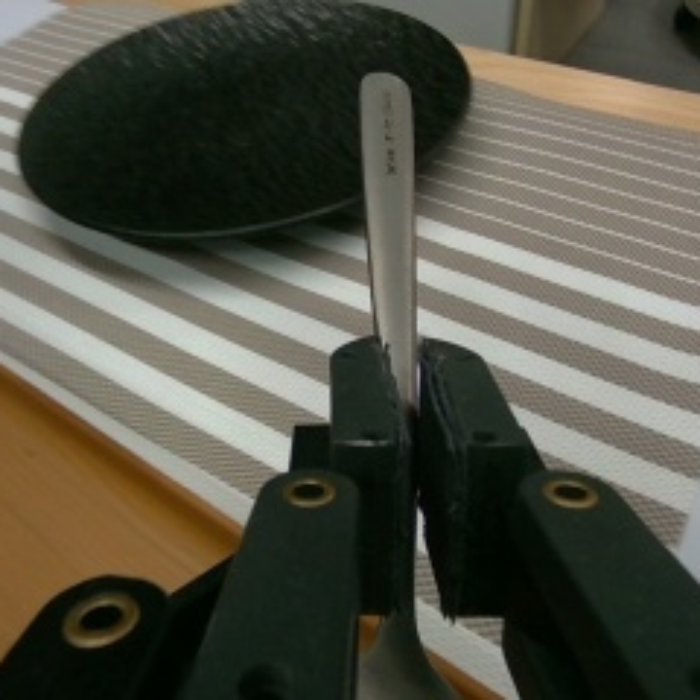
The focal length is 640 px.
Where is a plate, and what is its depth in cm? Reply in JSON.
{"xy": [191, 135], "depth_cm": 30.0}
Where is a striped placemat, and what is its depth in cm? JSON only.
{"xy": [602, 220], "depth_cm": 24.9}
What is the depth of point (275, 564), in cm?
4.9
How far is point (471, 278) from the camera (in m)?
0.233
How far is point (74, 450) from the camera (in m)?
0.194
